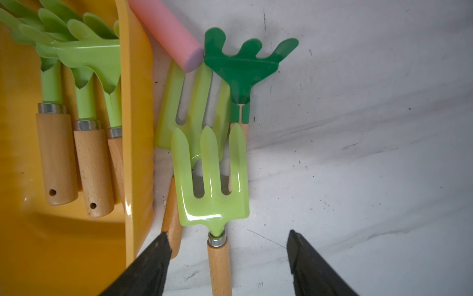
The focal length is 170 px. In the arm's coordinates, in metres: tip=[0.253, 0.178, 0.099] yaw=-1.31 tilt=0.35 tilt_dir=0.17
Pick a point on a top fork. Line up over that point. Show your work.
Top fork: pixel (212, 194)
Going straight down, the gripper lands at: (229, 195)
Offset right in the image ~ -0.016 m
Offset up in the image ~ 0.000 m
Image right, in the arm's axes = (cos(yaw), sin(yaw)) = (cos(-1.31), sin(-1.31)) = (0.258, -0.966)
Image up, in the arm's axes = (-sin(yaw), cos(yaw)) = (0.966, 0.258)
Move = offset right * image right + offset up * image up = -0.016 * (0.258, -0.966) + 0.000 * (0.966, 0.258) = (-0.004, 0.015) m
New position = tip + move = (0.253, 0.178) + (-0.004, 0.015) = (0.249, 0.193) m
Distance to move = sqrt((-0.004)**2 + 0.015**2) = 0.016 m
Lined up already (within 0.02 m)? 0.016 < 0.02, so yes
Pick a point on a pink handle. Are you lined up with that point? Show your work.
Pink handle: pixel (166, 33)
Going straight down, the gripper lands at: (229, 195)
Offset right in the image ~ -0.054 m
Offset up in the image ~ 0.132 m
Image right, in the arm's axes = (cos(yaw), sin(yaw)) = (cos(-1.31), sin(-1.31)) = (0.258, -0.966)
Image up, in the arm's axes = (-sin(yaw), cos(yaw)) = (0.966, 0.258)
Move = offset right * image right + offset up * image up = -0.054 * (0.258, -0.966) + 0.132 * (0.966, 0.258) = (0.114, 0.086) m
New position = tip + move = (0.253, 0.178) + (0.114, 0.086) = (0.367, 0.264) m
Distance to move = sqrt(0.114**2 + 0.086**2) = 0.143 m
Lined up (within 0.02 m)? 0.143 >= 0.02, so no
